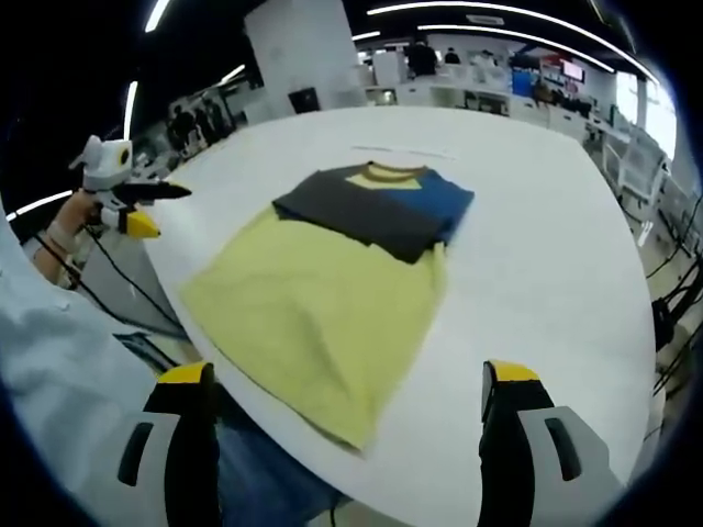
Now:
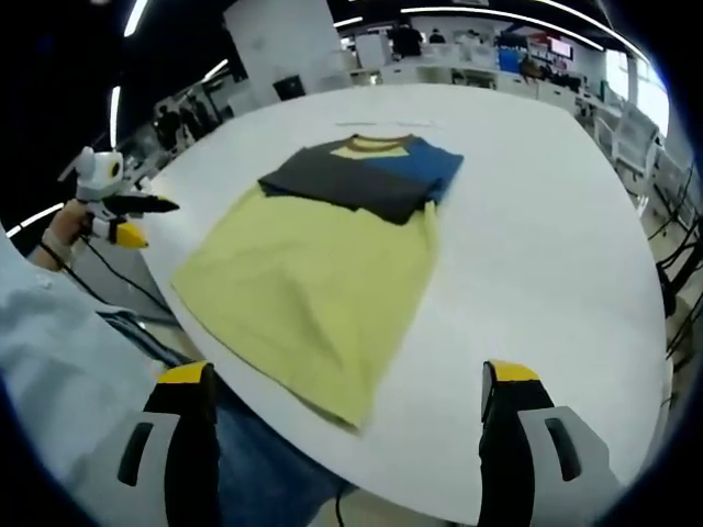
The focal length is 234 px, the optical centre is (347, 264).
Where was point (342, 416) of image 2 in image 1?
[347, 440]
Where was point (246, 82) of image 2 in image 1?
[262, 91]
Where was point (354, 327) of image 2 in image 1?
[362, 361]
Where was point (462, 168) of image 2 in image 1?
[473, 206]
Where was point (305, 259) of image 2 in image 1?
[318, 291]
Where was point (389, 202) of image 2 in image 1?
[401, 239]
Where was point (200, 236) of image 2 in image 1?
[212, 252]
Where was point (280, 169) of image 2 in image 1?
[294, 192]
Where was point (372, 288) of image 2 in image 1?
[381, 324]
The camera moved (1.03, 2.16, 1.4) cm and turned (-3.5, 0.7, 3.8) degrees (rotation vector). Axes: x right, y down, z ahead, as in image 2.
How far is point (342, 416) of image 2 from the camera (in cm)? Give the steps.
Match in image 1: (347, 440)
Lens distortion: too large to triangulate
Depth by eye: about 14.1 cm
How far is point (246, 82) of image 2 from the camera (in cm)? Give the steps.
Match in image 1: (262, 91)
Lens distortion: too large to triangulate
Depth by eye: about 248.8 cm
